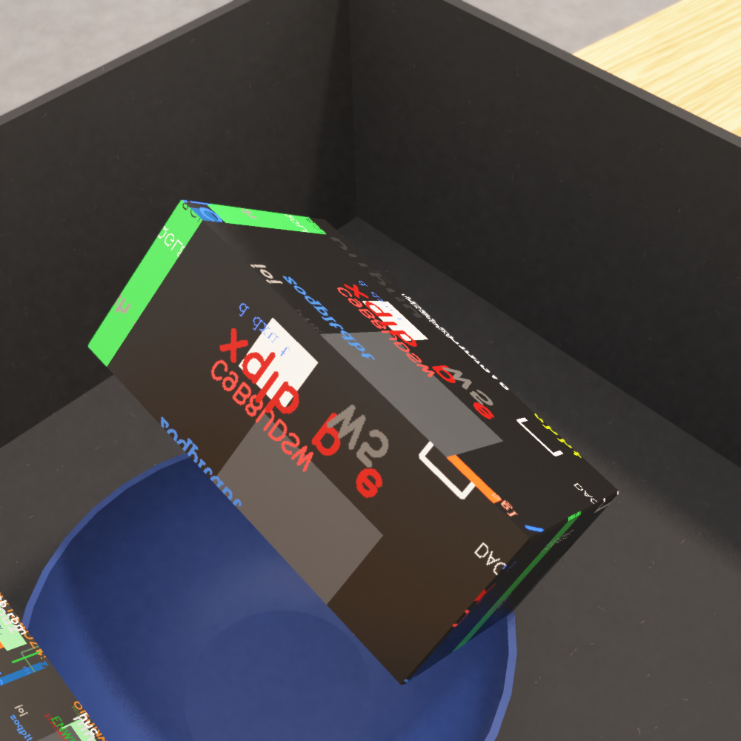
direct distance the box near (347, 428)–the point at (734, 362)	23.3 centimeters
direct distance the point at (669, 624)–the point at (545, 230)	19.5 centimeters
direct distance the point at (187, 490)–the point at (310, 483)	14.9 centimeters
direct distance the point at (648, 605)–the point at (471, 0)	221.9 centimeters
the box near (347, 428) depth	35.6 centimeters
